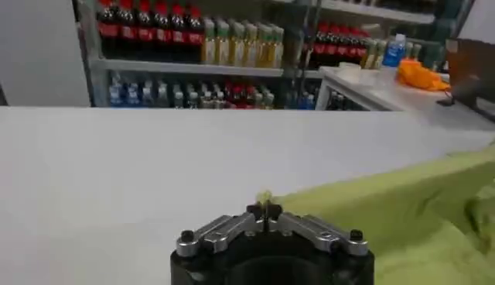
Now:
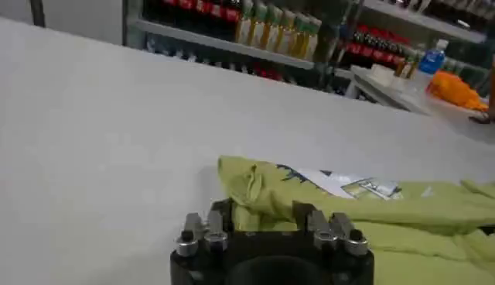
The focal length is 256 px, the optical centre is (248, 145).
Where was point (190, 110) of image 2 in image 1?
[182, 172]
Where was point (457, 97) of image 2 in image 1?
[421, 82]
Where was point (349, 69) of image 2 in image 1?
[318, 69]
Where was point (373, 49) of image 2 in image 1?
[336, 47]
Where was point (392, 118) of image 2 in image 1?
[370, 123]
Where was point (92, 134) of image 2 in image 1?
[92, 235]
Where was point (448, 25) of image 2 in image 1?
[399, 13]
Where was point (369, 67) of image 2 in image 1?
[336, 66]
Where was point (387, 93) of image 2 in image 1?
[358, 91]
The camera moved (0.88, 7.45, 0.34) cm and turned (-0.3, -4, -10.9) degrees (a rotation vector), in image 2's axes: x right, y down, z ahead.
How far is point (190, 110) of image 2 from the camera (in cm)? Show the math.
Same point in image 1: (182, 172)
Lens distortion: small
Without the rotation = (182, 172) rotated by (0.3, 4, 10.9) degrees = (197, 159)
Shift in y = 159 − 110 = 49 px
Pixels from centre = 159 − 145 = 14 px
Depth = (focal length × move down − pixels from centre × move ahead) / shift = (256 × 7.45 − 14 × 0.34) / 49 = (1907.2 − 4.76) / 49 = 1902.44 / 49 = 38.8 cm
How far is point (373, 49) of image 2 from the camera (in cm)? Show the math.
Same point in image 1: (336, 47)
Lens distortion: small
Without the rotation = (336, 47) rotated by (0.3, 4, 10.9) degrees = (374, 63)
Shift in y = 63 − 49 = 14 px
Pixels from centre = 63 − 145 = -82 px
Depth = (focal length × move down − pixels from centre × move ahead) / shift = (256 × 7.45 − (-82) × 0.34) / 14 = (1907.2 − (-27.88)) / 14 = 1935.08 / 14 = 138.2 cm
